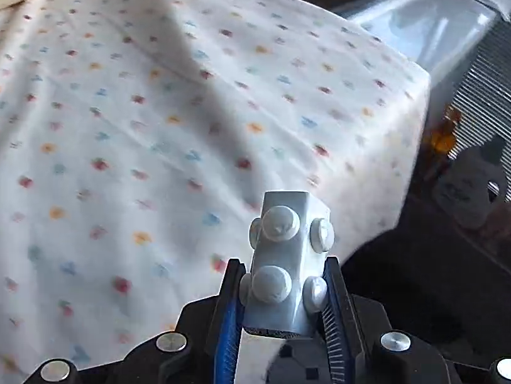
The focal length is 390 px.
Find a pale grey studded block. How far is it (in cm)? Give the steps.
Pixel: (288, 267)
Edge pixels: (281, 338), (296, 190)
Span in pixels = sqrt((296 - 281)^2 + (338 - 190)^2) = 149 px
True span ≈ 4.2 cm
Depth = focal length * true span / span in pixels = 390 * 4.2 / 149 = 11.0 cm
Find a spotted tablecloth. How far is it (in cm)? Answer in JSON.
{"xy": [80, 160], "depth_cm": 19.4}
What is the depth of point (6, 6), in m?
0.284
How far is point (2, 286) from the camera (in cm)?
14.1
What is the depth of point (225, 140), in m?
0.211
